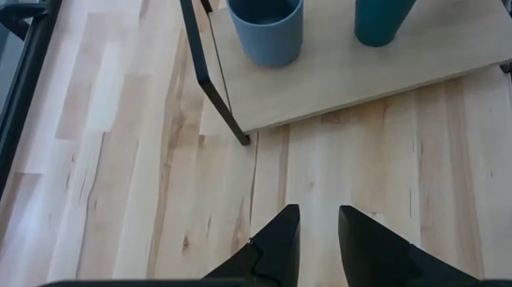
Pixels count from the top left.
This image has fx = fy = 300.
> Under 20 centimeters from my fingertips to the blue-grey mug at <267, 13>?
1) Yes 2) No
2
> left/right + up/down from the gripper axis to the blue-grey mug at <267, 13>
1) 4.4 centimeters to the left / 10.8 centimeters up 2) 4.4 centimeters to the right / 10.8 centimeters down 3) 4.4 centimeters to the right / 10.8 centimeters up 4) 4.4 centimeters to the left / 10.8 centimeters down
1
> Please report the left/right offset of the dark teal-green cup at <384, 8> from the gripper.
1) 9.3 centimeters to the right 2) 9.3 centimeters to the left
1
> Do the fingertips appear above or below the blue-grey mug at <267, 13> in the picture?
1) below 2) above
1
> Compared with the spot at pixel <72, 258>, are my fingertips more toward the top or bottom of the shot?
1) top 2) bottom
1
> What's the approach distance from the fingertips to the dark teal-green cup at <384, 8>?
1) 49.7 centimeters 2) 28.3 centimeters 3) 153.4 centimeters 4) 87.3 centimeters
2
